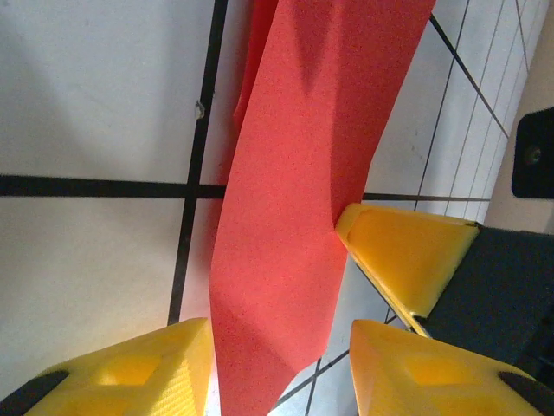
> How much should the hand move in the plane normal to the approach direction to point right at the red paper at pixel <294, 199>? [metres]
It's 0.005 metres to the right and 0.021 metres up in the gripper's frame.
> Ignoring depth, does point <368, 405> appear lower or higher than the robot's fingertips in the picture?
In the picture, point <368, 405> appears lower than the robot's fingertips.
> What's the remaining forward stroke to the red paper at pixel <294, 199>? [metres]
0.042 metres from the fingertips.
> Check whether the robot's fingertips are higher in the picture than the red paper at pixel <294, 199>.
No.
